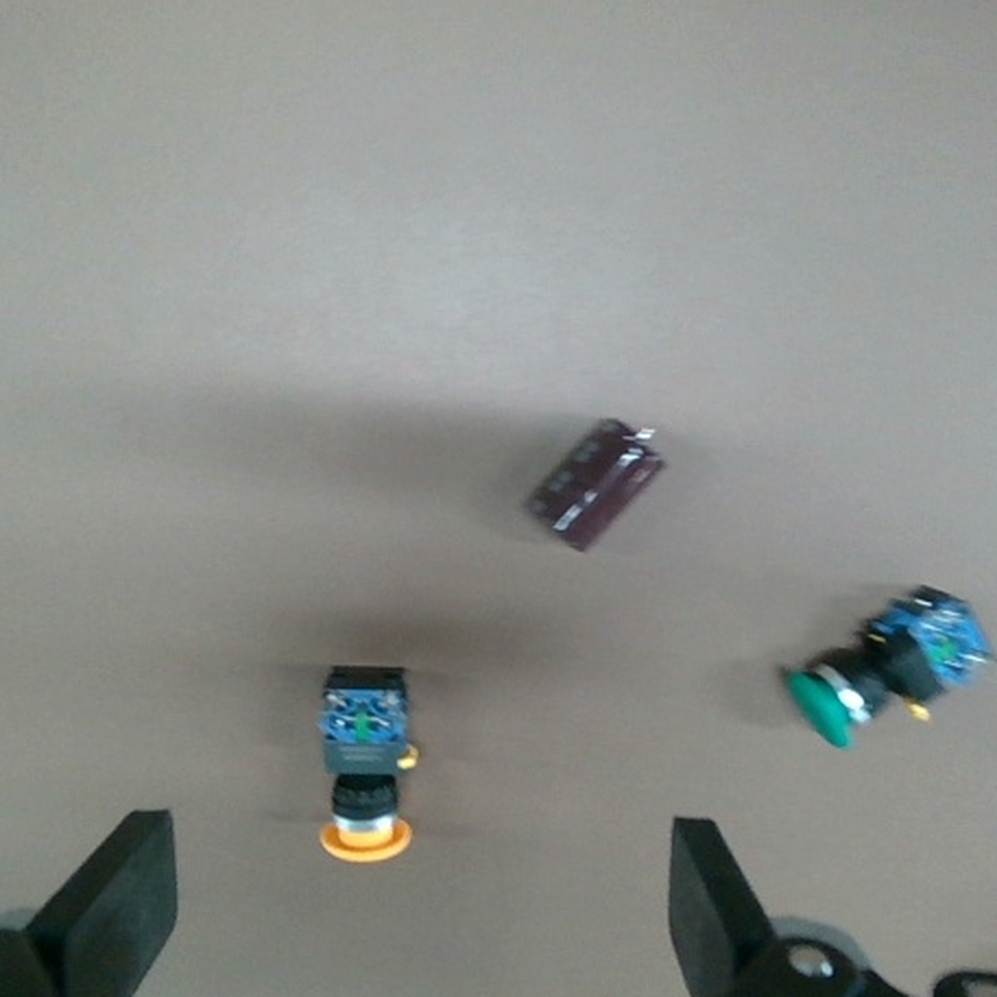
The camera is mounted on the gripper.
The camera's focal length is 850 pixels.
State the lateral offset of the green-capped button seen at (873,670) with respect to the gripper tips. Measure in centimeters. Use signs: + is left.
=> -18
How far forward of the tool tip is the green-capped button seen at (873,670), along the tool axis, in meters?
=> 0.19
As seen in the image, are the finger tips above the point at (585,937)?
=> yes
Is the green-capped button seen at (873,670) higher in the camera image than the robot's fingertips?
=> yes
